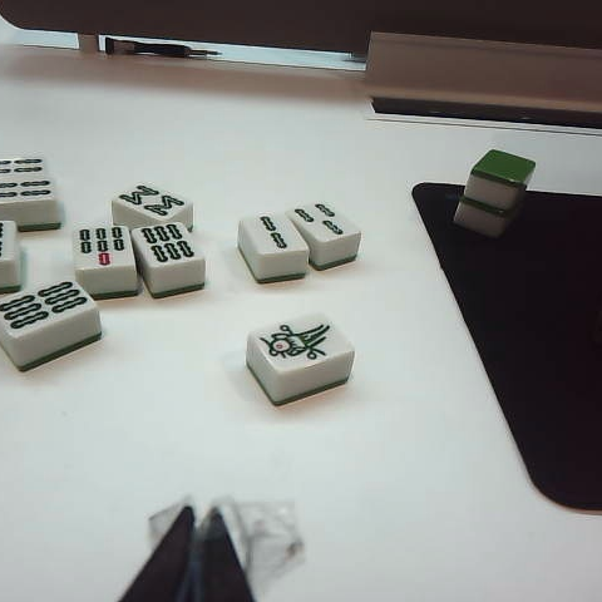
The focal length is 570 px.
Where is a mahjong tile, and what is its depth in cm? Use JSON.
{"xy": [45, 322], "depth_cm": 26.9}
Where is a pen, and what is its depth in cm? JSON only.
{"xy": [114, 47], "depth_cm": 67.9}
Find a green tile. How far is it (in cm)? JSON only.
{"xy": [499, 166], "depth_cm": 38.4}
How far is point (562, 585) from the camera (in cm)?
21.0
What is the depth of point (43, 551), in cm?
20.7
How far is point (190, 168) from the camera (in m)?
0.457
